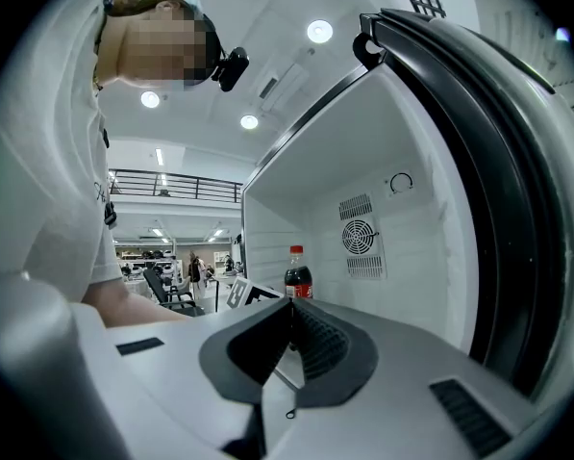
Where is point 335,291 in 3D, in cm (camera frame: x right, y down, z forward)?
(13.6, 17.5, 38.4)

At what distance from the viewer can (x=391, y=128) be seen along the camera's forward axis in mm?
158

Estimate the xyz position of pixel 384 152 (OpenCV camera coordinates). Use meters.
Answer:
(0.179, -0.144, 0.218)

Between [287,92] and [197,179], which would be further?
[197,179]

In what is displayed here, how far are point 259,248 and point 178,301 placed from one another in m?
1.97

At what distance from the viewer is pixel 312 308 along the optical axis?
0.09m

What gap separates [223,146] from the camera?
3830mm

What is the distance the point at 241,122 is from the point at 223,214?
8.434ft

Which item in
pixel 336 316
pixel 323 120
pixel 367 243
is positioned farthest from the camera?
pixel 367 243

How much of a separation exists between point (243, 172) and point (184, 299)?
4000mm

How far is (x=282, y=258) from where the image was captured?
1.324ft

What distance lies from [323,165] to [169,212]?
14.118 feet

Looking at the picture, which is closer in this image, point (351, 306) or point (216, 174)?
point (351, 306)

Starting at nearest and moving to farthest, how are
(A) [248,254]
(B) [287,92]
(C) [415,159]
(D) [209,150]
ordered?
(C) [415,159] → (A) [248,254] → (B) [287,92] → (D) [209,150]

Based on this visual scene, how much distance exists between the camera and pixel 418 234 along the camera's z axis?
22.0 cm

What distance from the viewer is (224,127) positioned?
339.4 cm

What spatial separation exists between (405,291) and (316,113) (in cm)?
35.9

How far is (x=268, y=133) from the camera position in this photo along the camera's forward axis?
152.86 inches

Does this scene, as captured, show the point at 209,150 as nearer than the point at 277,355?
No

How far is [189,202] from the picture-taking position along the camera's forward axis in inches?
136.00

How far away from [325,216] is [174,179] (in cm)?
456.0

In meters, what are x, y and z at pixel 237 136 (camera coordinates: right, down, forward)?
(-1.469, -2.756, 3.754)

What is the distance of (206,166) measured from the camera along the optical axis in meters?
3.85
